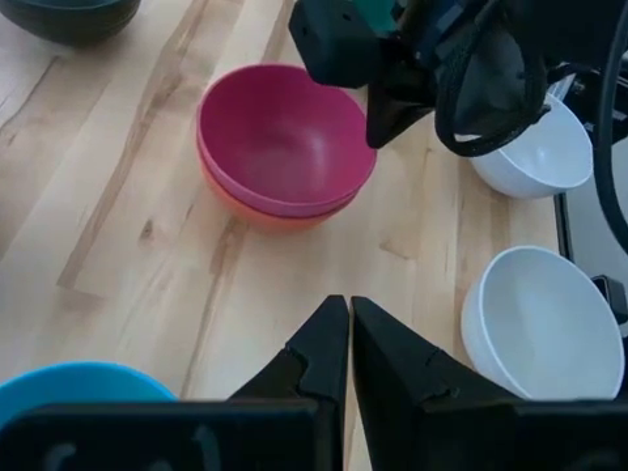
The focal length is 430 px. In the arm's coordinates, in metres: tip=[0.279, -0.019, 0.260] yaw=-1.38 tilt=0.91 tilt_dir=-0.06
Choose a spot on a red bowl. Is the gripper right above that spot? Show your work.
Red bowl: at (281, 212)
Going straight down, the gripper lands at: (220, 425)
Error right in the image ~ 0.020 m
Error up in the image ~ 0.143 m
Image right, in the arm's axes = (cos(yaw), sin(yaw)) = (cos(-1.38), sin(-1.38)) = (0.190, -0.982)
Image up, in the arm's axes = (-sin(yaw), cos(yaw)) = (0.982, 0.190)
Move = error right * image right + error up * image up = 0.020 * (0.190, -0.982) + 0.143 * (0.982, 0.190) = (0.144, 0.008) m
Target = tip + move = (0.279, -0.019) + (0.144, 0.008) = (0.423, -0.011) m
Length of the move = sqrt(0.144**2 + 0.008**2) = 0.144 m
Lined up (within 0.02 m)? 0.144 >= 0.02, so no
